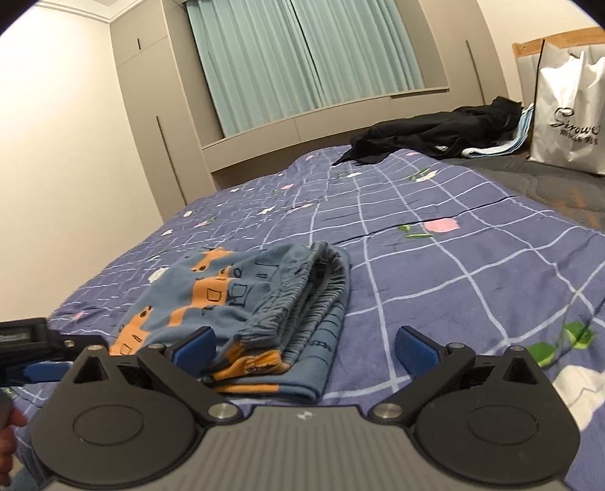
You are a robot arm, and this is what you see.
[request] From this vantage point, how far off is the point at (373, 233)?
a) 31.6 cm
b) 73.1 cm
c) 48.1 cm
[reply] a)
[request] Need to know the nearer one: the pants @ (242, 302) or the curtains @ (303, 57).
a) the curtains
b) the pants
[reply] b)
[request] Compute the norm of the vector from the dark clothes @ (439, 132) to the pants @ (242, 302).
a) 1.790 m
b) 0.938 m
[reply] b)
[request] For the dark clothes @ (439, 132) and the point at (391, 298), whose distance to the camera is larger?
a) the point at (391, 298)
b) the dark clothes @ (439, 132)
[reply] b)
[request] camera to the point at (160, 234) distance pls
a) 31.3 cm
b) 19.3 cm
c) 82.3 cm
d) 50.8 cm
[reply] c)
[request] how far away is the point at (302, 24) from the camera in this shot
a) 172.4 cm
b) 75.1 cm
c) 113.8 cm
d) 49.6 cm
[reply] a)
